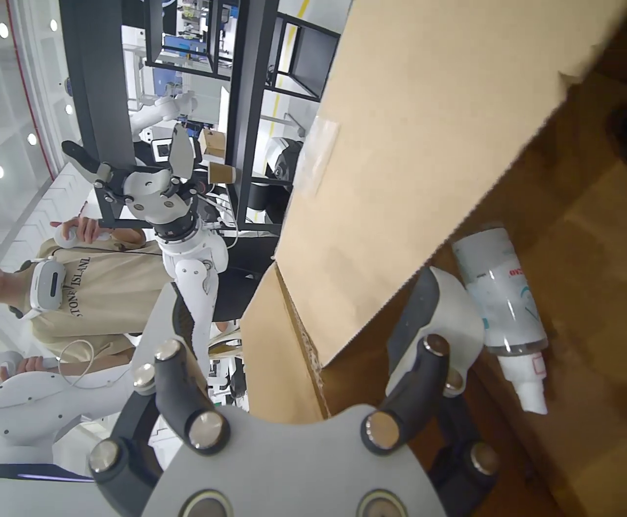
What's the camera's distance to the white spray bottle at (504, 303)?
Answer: 161 mm
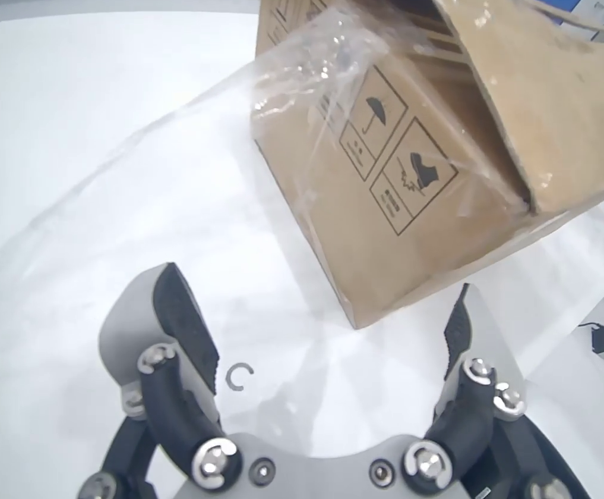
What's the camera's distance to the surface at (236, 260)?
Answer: 237 mm
